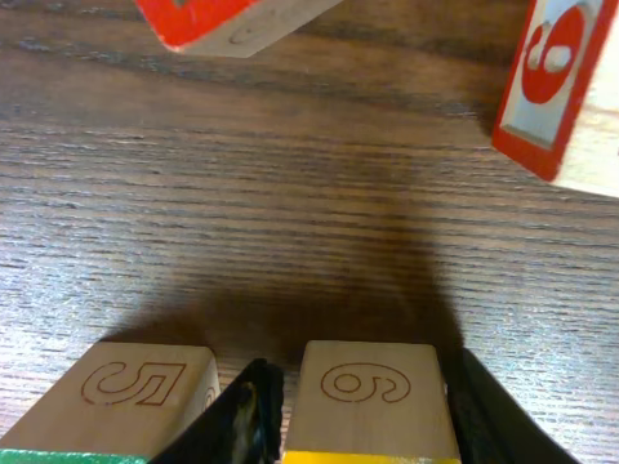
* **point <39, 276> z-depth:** 10.2 centimetres
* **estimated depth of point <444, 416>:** 7.4 centimetres
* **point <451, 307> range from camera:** 9.0 centimetres
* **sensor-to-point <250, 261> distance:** 9.3 centimetres
